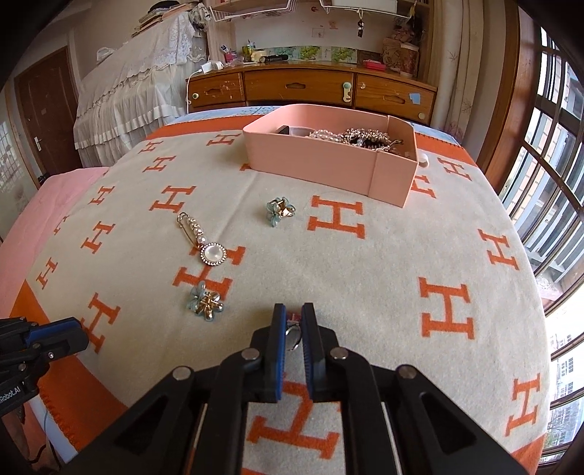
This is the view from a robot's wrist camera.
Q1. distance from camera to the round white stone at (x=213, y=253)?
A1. 156 mm

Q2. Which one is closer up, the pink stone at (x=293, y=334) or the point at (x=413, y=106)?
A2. the pink stone at (x=293, y=334)

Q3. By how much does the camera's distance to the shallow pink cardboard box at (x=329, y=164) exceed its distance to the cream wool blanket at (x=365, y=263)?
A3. 39 mm

